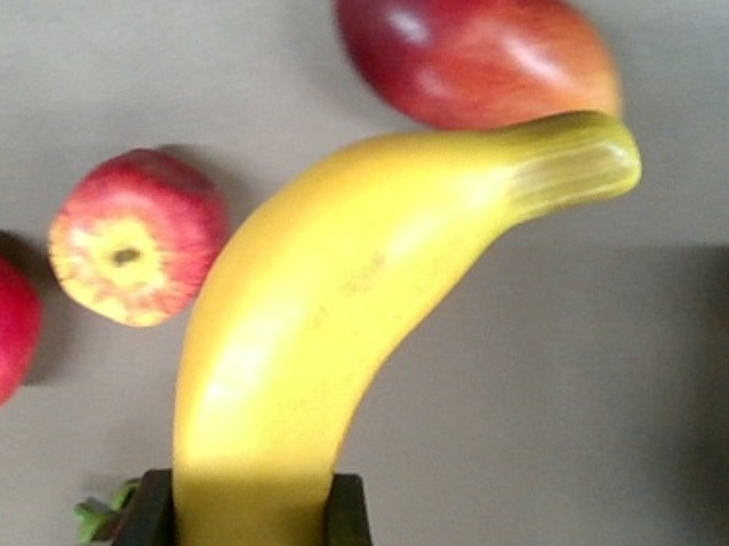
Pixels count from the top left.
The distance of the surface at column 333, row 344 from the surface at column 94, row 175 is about 18.3 cm.
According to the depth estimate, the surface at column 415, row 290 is 13.5 cm from the camera.
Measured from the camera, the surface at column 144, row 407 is 37.1 cm away.
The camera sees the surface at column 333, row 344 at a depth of 13.3 cm.
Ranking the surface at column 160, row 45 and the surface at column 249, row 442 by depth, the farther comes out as the surface at column 160, row 45.
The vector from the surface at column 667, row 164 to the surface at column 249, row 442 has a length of 26.7 cm.
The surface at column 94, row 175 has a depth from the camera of 28.0 cm.
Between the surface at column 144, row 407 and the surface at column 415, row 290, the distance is 27.2 cm.
